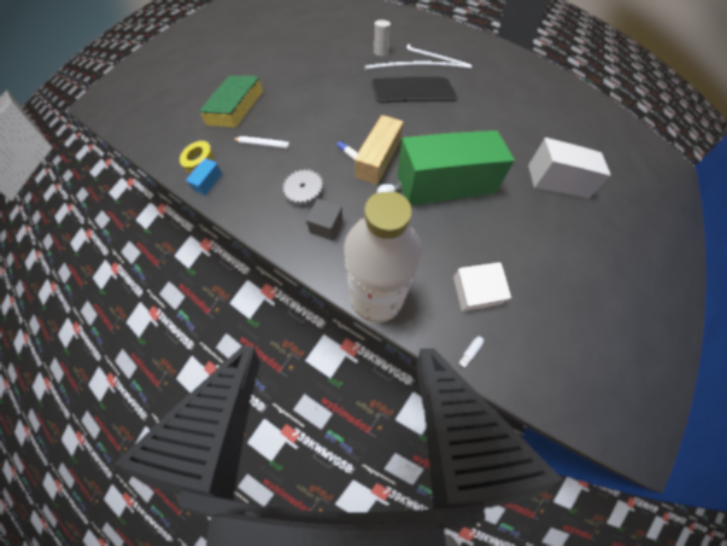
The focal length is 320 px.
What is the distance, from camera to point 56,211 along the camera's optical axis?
118.2cm

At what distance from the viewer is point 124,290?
40.10 inches

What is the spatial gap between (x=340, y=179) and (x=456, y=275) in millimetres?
210

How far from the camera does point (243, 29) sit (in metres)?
0.65

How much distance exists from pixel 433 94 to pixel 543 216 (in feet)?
0.95

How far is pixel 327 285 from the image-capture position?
0.39 metres

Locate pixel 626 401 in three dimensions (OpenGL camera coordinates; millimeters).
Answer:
(372, -181, -319)

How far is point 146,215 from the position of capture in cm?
114.4

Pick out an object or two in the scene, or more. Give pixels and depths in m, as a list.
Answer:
- block [482,286]: 0.356 m
- gear [303,189]: 0.416 m
- cube [324,219]: 0.380 m
- battery [347,150]: 0.453 m
- bottle [382,258]: 0.228 m
- plug [470,351]: 0.343 m

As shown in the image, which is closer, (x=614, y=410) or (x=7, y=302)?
(x=614, y=410)

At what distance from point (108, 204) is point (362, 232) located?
5.177 ft

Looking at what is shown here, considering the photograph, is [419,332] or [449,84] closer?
[419,332]

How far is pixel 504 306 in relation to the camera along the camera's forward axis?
0.37 m

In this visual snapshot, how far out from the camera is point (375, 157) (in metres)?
0.41

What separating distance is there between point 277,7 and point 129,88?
0.48 meters

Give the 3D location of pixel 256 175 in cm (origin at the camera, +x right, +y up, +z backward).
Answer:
(-16.1, 14.6, -44.8)

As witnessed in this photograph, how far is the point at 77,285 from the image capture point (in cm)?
102.5

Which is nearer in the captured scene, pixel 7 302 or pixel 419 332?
pixel 419 332
